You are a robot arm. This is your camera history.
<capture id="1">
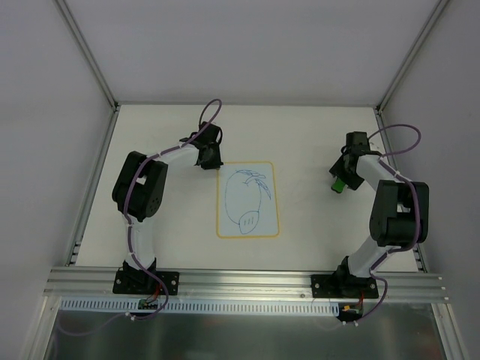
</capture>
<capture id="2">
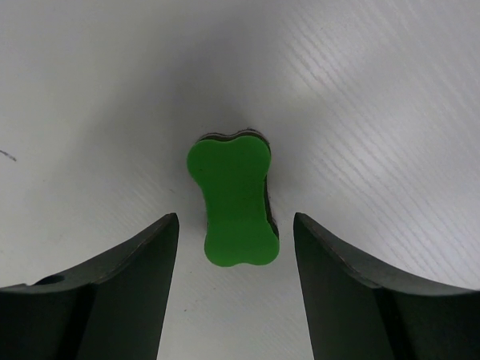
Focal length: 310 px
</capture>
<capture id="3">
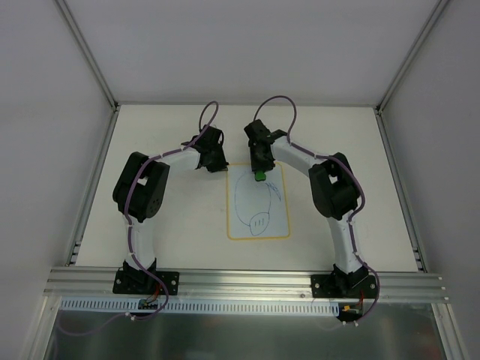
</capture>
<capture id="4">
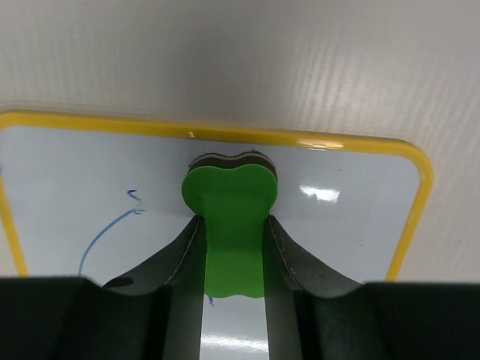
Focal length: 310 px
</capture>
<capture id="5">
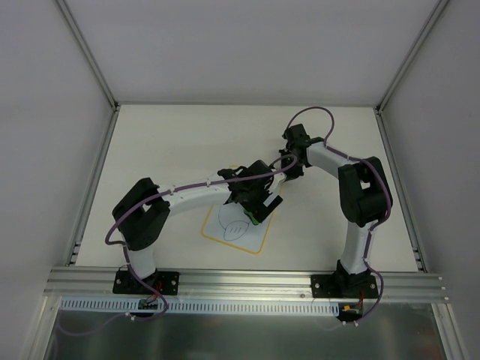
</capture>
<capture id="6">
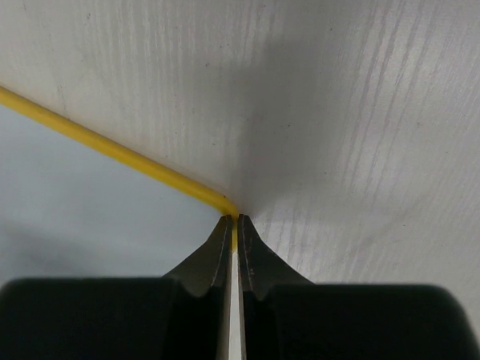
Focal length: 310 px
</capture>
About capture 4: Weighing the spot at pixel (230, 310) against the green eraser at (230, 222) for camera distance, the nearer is the green eraser at (230, 222).
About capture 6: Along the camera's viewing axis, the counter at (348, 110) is 0.117 m out.
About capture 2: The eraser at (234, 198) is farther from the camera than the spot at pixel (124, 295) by 0.076 m.
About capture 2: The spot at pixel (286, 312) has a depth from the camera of 0.200 m.
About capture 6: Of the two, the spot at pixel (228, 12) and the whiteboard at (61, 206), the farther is the whiteboard at (61, 206).
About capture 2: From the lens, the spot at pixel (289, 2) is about 0.138 m away.
